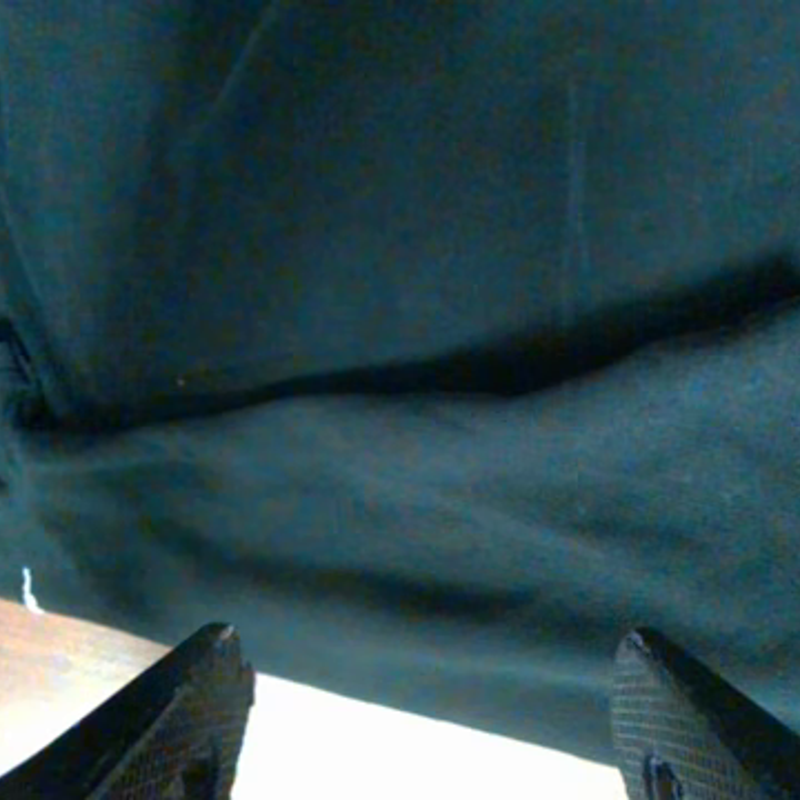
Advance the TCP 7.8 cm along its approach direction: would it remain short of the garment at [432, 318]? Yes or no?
yes
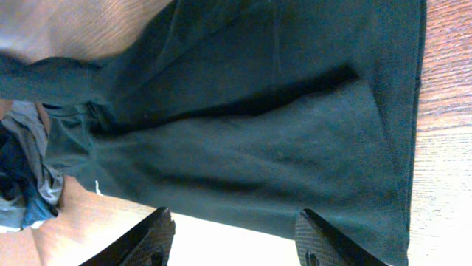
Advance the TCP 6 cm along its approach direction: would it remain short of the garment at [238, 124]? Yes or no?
yes
